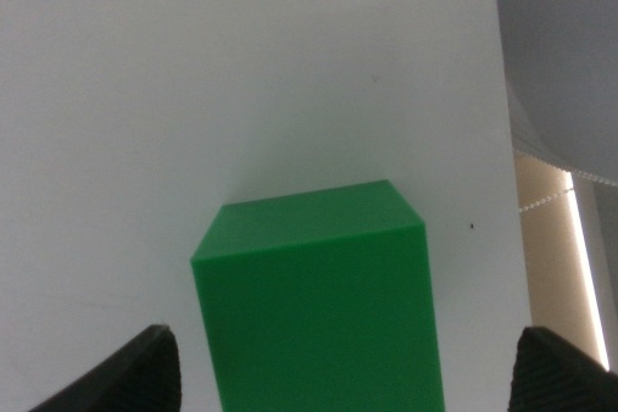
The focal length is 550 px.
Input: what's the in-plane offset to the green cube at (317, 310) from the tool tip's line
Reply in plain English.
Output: That's 0.3 inches to the left and 0.4 inches up.
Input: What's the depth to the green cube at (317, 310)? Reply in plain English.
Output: That's 4.7 inches.
